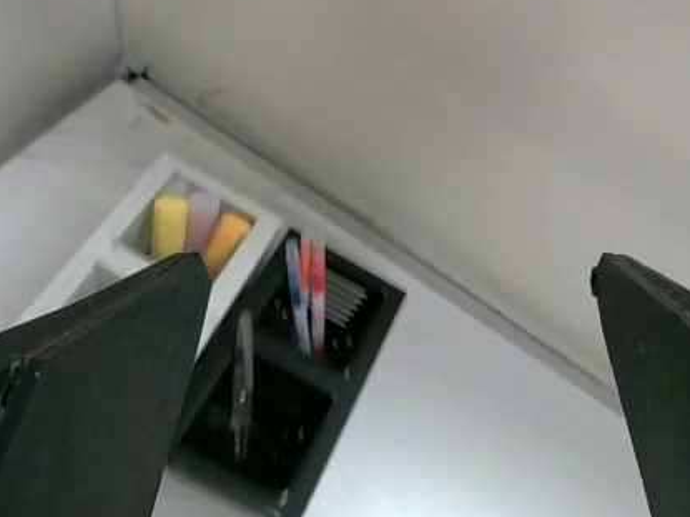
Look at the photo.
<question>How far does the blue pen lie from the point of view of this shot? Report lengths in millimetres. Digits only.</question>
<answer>496</answer>
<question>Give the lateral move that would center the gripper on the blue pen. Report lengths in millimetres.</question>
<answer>left by 94</answer>
